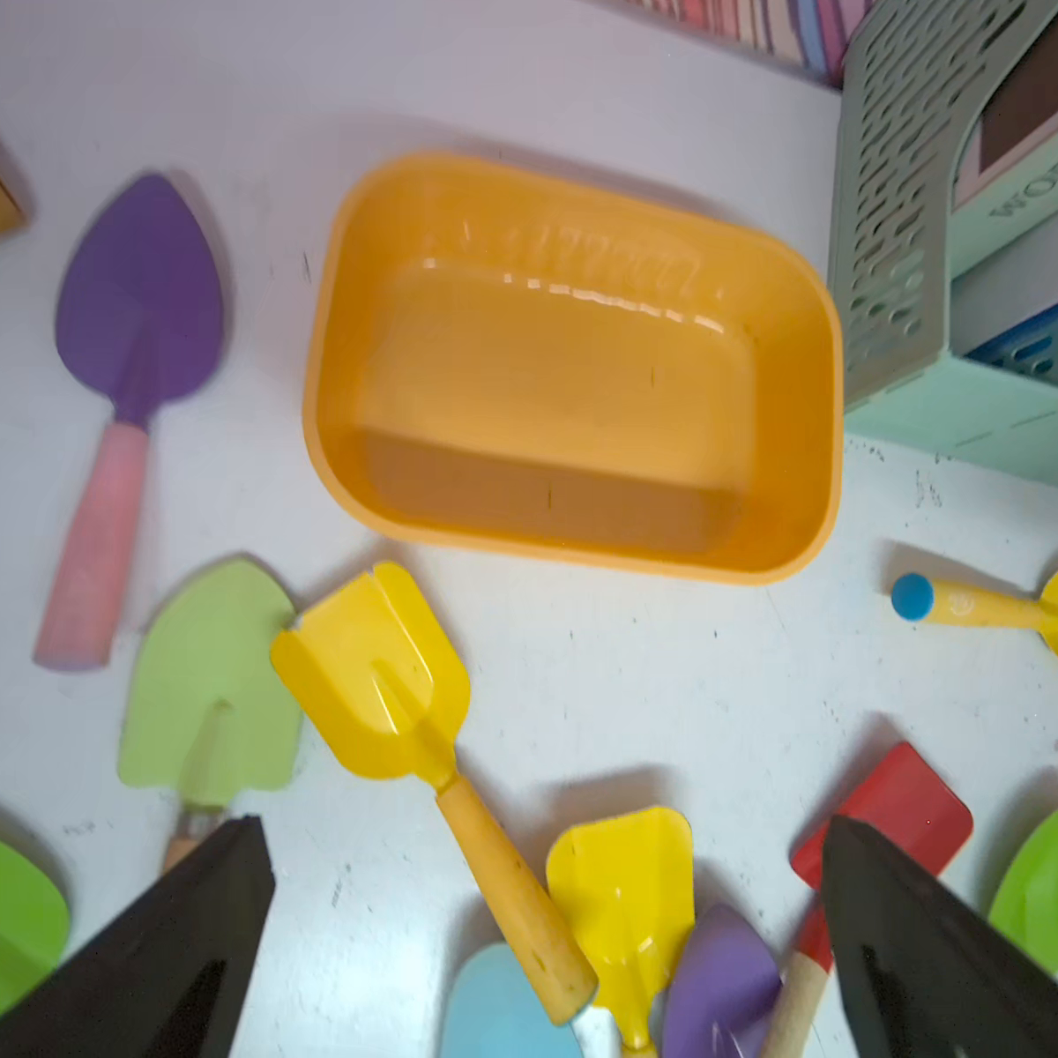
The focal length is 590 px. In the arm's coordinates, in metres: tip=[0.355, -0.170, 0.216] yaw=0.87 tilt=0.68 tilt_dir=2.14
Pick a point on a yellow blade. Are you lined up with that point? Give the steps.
Yellow blade: at (369, 666)
Going straight down, the gripper lands at: (444, 707)
Error right in the image ≈ -0.035 m
Error up in the image ≈ 0.019 m
Image right, in the arm's axes = (cos(yaw), sin(yaw)) = (cos(0.87), sin(0.87)) = (0.645, 0.764)
Image up, in the arm's axes = (-sin(yaw), cos(yaw)) = (-0.764, 0.645)
Move = error right * image right + error up * image up = -0.035 * (0.645, 0.764) + 0.019 * (-0.764, 0.645) = (-0.037, -0.014) m
Target = tip + move = (0.355, -0.170) + (-0.037, -0.014) = (0.318, -0.184) m
Distance to move = sqrt((-0.037)^2 + (-0.014)^2) = 0.040 m
Lined up (within 0.02 m)? 0.040 >= 0.02, so no
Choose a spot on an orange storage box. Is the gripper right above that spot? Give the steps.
Orange storage box: at (575, 368)
Going straight down, the gripper lands at: (444, 707)
Error right in the image ≈ 0.069 m
Error up in the image ≈ 0.168 m
Image right, in the arm's axes = (cos(yaw), sin(yaw)) = (cos(0.87), sin(0.87)) = (0.645, 0.764)
Image up, in the arm's axes = (-sin(yaw), cos(yaw)) = (-0.764, 0.645)
Move = error right * image right + error up * image up = 0.069 * (0.645, 0.764) + 0.168 * (-0.764, 0.645) = (-0.084, 0.161) m
Target = tip + move = (0.355, -0.170) + (-0.084, 0.161) = (0.271, -0.009) m
Distance to move = sqrt((-0.084)^2 + 0.161^2) = 0.182 m
Lined up (within 0.02 m)? 0.182 >= 0.02, so no
